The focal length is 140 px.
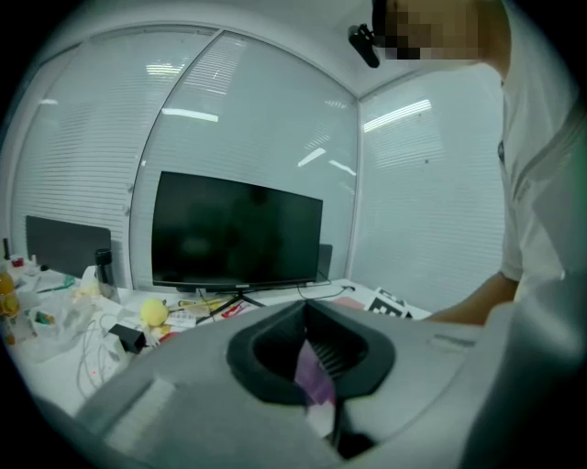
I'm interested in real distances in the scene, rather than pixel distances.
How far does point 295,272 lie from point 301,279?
4.8 cm

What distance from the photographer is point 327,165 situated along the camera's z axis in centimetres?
84.1

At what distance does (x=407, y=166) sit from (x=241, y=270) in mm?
1079

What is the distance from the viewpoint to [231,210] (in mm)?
441

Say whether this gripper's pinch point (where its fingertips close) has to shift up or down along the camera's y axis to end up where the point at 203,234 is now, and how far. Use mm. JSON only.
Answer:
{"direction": "up", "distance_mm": 51}

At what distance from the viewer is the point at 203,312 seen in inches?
15.68

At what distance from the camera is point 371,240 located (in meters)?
0.899

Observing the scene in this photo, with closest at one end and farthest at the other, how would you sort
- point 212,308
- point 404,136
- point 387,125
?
point 212,308
point 404,136
point 387,125

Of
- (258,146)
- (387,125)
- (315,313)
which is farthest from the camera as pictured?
(387,125)

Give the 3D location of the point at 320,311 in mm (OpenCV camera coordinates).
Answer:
(14, 52, 85)

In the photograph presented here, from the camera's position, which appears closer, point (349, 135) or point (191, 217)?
point (191, 217)

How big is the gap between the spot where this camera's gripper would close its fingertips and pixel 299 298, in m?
0.614

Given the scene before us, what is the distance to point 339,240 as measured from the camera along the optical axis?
967 mm

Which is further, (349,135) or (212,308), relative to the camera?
(349,135)

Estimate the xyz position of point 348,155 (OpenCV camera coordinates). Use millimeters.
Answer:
(368, -590, 930)

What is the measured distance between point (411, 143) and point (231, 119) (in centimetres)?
106.4

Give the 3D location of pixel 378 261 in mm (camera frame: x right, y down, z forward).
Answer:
(531, 189, 846)

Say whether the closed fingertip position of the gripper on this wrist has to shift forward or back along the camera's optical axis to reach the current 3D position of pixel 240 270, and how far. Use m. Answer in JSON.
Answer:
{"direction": "forward", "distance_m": 0.360}

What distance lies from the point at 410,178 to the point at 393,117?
52.6 cm

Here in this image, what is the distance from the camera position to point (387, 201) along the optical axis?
0.816 metres

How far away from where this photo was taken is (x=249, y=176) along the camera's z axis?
0.613 m

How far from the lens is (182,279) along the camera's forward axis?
370 millimetres

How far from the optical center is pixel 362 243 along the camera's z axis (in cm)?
95.7

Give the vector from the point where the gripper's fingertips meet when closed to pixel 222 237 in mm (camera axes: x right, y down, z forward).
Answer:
(-267, -39, 323)

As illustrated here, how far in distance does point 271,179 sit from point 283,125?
0.332 metres

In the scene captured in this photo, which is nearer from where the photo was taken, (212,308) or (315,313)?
(315,313)

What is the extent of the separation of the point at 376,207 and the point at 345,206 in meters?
0.219
